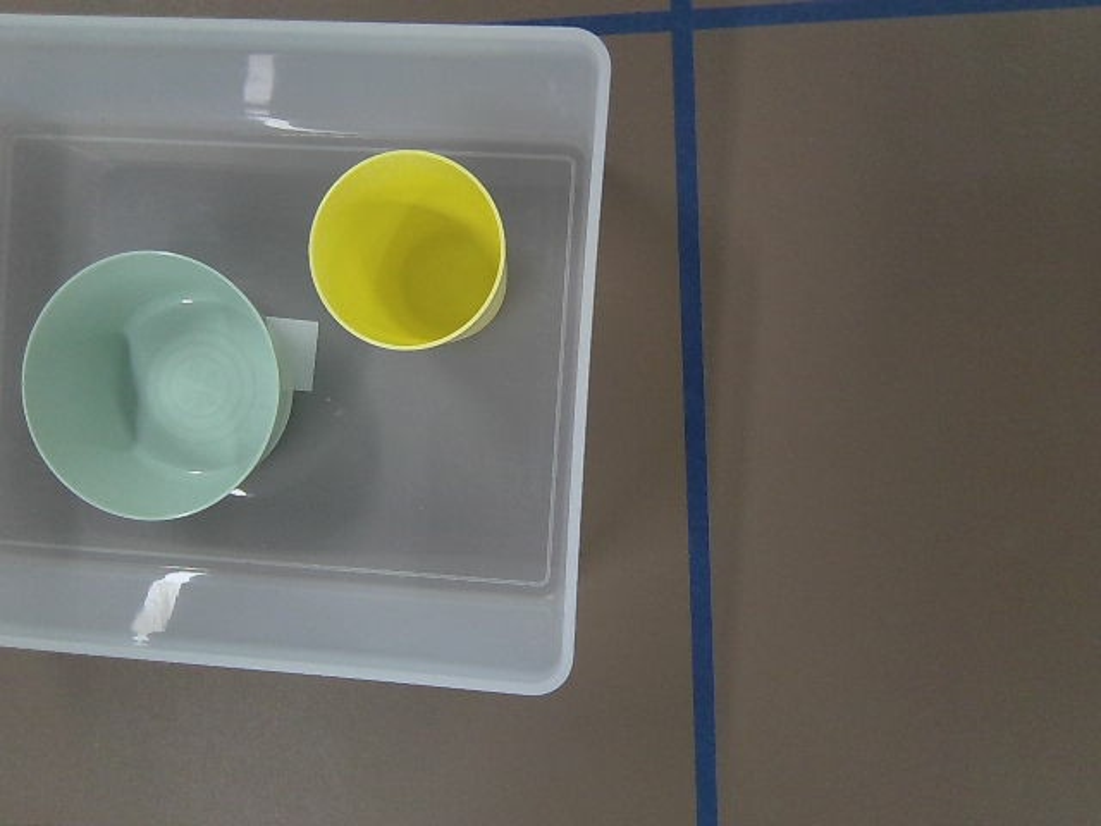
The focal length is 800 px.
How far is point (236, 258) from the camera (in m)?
0.40
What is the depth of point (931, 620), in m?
0.38
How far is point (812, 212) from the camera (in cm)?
37.7
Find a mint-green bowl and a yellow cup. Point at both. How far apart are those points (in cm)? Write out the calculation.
Mint-green bowl: at (155, 403), depth: about 39.7 cm
Yellow cup: at (406, 236), depth: about 37.2 cm
Difference in the image plane: about 15.0 cm
Depth difference = 39.7 - 37.2 = 2.5 cm
Straight-line distance = sqrt(difference in the image plane^2 + depth difference^2) = sqrt(15.0^2 + 2.5^2) = 15.2 cm
